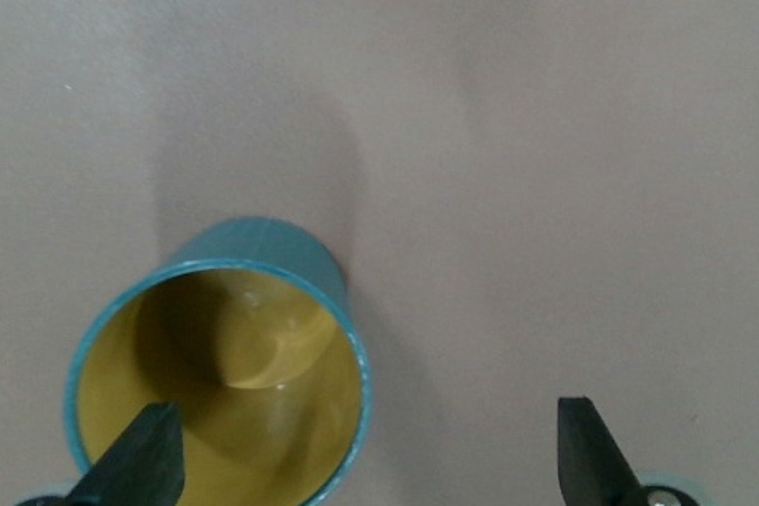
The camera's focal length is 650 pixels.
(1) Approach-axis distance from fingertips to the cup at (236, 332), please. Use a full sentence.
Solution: The gripper's remaining advance to be level with the cup at (236, 332) is 9.8 cm.
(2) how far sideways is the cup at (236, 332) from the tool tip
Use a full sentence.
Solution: For the fingers to line up with the cup at (236, 332), the hand should shift 6.0 cm left.
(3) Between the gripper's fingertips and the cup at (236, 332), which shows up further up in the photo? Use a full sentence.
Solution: The cup at (236, 332) is further up in the photo.
